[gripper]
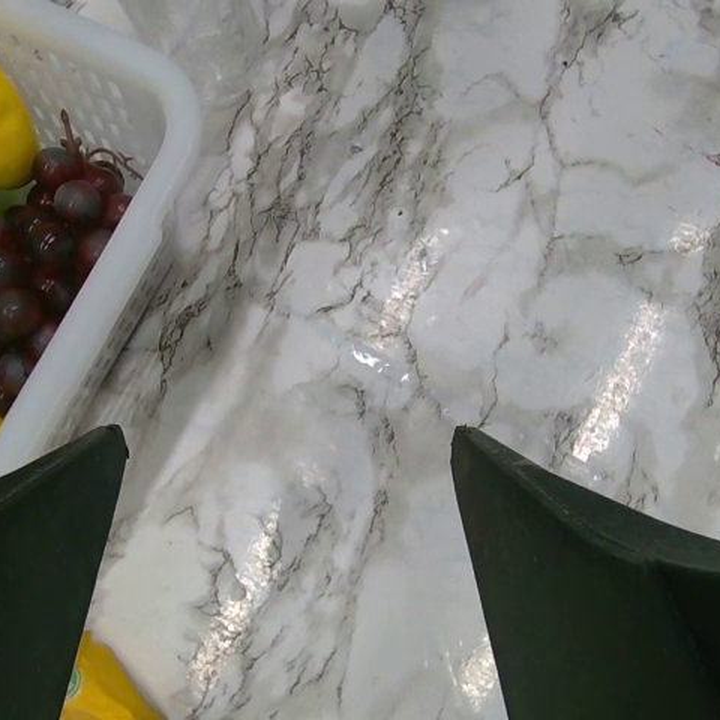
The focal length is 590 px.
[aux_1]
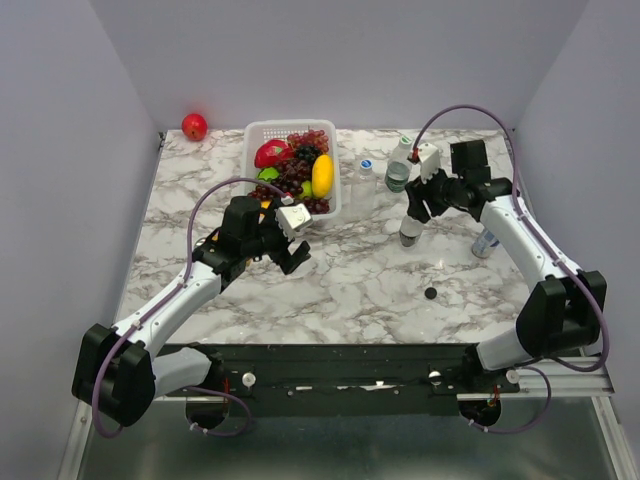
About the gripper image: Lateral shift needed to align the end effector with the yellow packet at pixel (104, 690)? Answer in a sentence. Centering the tool tip on the yellow packet at pixel (104, 690) calls for a sideways translation of 8.7 cm to the left.
